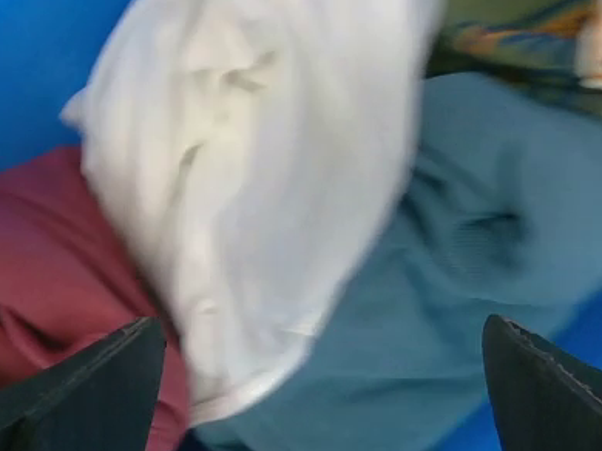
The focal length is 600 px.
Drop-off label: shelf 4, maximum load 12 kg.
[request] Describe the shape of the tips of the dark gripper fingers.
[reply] The tips of the dark gripper fingers are rounded.
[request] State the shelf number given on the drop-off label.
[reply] The drop-off label gives shelf 4.
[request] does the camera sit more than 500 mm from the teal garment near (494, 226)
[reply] no
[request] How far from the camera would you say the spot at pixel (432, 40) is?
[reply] around 225 mm
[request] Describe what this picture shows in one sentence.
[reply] Crumpled pieces of fabric in white, dark red and teal lie on a bright blue surface, with a patterned item at the top right and two dark gripper fingertips at the bottom corners.
